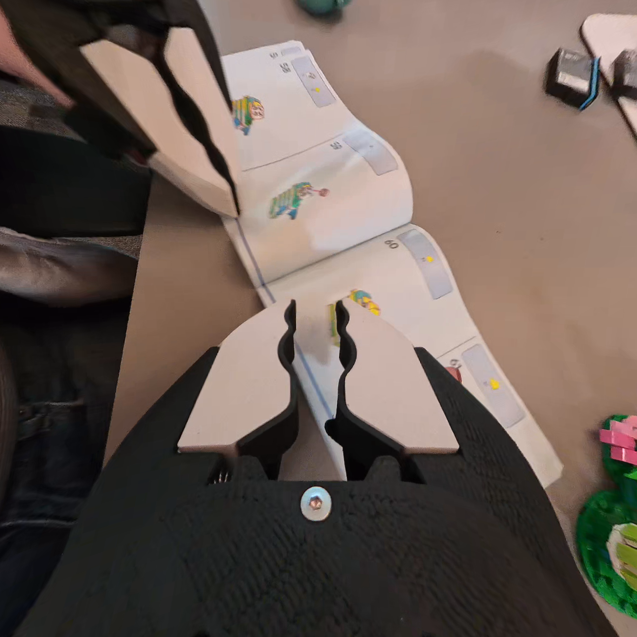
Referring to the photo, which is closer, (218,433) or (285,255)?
(218,433)

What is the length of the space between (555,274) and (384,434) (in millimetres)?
228

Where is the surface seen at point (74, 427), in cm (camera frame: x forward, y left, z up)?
(23.9, 21.8, -9.7)

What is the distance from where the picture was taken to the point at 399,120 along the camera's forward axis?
22.8 centimetres

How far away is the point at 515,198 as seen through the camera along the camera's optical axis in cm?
22.2

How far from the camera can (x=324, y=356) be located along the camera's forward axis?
17.2 centimetres

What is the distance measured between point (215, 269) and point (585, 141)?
1.144ft

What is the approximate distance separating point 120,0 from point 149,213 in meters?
0.098

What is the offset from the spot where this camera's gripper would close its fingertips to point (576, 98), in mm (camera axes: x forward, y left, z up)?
(106, -243, 198)

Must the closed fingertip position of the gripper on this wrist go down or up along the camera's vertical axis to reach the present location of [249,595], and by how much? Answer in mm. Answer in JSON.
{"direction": "down", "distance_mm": 49}

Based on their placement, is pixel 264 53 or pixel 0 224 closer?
pixel 0 224

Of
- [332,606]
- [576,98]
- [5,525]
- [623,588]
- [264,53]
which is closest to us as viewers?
[332,606]

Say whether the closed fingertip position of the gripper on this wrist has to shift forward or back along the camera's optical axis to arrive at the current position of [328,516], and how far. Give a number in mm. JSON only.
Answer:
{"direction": "back", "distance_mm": 96}

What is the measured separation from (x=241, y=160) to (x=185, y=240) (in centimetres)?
7.5

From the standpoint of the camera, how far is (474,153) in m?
0.229

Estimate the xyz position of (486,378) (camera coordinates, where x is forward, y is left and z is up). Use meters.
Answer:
(0.181, -0.114, -0.040)

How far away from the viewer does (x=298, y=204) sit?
18.5 centimetres

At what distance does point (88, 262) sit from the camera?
0.775 ft

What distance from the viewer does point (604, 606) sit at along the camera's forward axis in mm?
154

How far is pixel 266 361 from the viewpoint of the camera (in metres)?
0.088

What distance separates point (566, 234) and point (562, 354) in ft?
0.336

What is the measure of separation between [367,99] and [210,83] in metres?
0.141

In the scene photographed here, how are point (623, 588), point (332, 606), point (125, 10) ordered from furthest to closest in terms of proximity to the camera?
point (623, 588) → point (125, 10) → point (332, 606)

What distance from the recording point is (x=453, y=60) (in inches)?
10.01

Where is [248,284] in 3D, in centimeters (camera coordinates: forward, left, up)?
(17.8, 4.7, 2.3)

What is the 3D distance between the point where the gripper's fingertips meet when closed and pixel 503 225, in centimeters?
17.7
